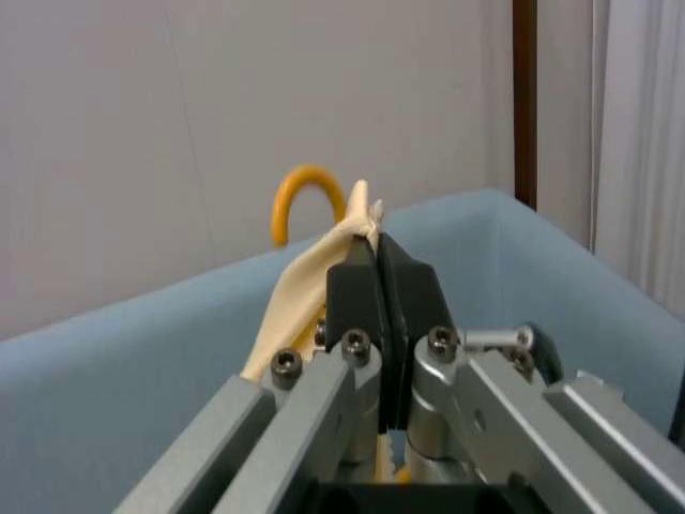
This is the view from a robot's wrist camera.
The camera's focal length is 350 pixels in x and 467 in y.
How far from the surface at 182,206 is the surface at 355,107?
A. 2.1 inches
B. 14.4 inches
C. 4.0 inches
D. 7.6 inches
B

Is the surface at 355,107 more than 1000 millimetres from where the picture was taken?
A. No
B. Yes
A

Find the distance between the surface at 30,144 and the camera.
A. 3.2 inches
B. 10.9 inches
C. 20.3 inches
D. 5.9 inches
C

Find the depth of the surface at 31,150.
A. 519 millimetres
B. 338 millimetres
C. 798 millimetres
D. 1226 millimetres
A

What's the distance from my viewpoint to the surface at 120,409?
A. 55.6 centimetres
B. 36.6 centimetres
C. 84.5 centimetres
A

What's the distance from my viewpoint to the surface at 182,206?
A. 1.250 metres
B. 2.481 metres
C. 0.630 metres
C

